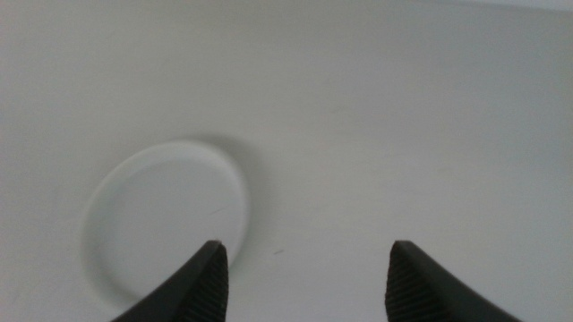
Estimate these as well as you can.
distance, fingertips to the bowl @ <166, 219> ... 15 in.
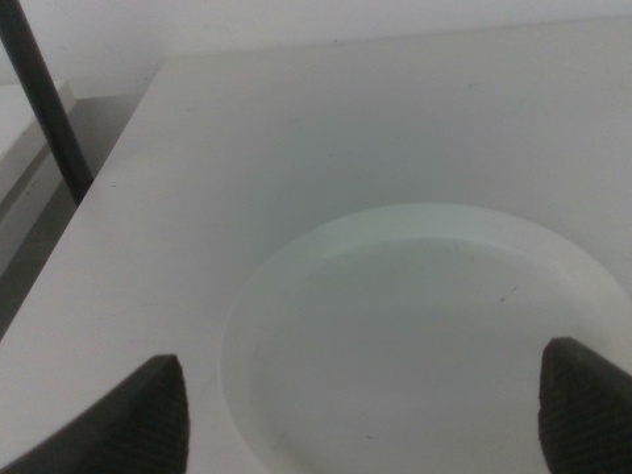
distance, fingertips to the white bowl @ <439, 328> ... 7 in.
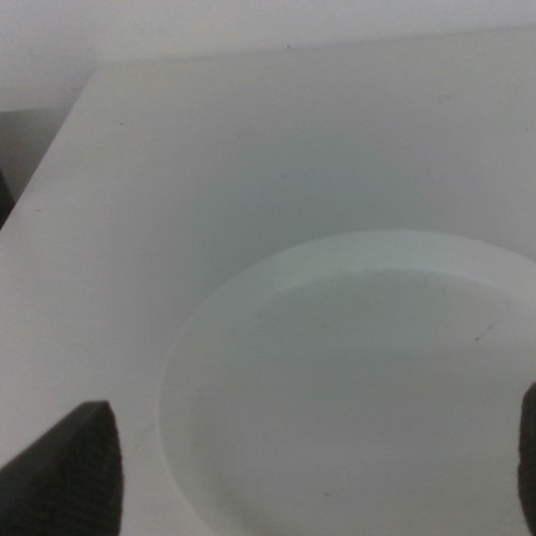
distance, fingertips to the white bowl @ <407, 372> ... 7 in.
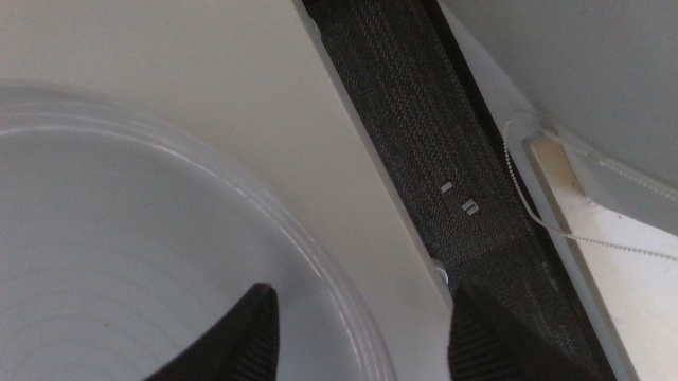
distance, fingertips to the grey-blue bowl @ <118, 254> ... 3 in.
